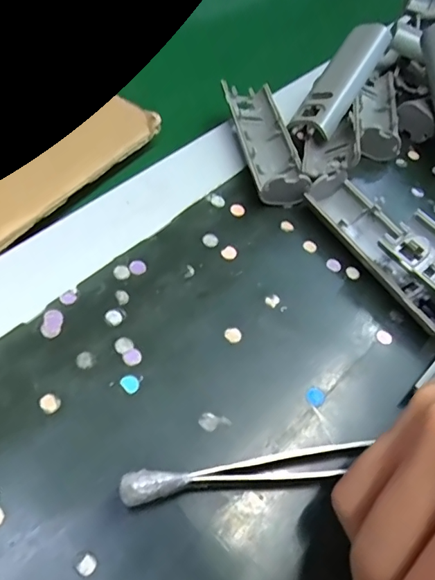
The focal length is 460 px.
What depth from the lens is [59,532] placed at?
0.16m

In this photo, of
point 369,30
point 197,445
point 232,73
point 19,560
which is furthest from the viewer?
point 232,73

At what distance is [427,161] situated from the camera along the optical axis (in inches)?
12.62

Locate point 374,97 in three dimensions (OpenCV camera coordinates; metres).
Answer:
(0.119, -0.146, 0.352)

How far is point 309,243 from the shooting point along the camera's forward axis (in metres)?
0.26

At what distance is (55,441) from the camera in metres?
0.18

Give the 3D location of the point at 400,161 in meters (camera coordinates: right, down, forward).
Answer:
(0.125, -0.088, 0.318)

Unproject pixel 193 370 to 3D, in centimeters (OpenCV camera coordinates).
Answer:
(-1.1, 3.6, 20.8)

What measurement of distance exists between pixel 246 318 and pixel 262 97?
17.7 centimetres

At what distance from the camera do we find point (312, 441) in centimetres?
19.7

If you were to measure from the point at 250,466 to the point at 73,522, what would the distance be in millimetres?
67

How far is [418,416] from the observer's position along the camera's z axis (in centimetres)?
14.2

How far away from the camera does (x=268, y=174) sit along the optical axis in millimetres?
286

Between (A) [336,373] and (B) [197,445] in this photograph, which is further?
(A) [336,373]

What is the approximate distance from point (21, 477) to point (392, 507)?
0.425 feet

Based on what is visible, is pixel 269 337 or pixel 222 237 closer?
pixel 269 337

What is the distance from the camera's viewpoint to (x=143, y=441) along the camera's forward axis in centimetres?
18.8

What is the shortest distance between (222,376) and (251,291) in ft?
0.17

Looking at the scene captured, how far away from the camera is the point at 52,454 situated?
17.9 cm

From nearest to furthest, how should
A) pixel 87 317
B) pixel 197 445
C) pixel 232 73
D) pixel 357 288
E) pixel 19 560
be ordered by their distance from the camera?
1. pixel 19 560
2. pixel 197 445
3. pixel 87 317
4. pixel 357 288
5. pixel 232 73

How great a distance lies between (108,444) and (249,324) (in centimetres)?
8.5

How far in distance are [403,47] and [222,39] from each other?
0.49 meters

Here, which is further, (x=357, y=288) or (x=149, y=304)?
(x=357, y=288)
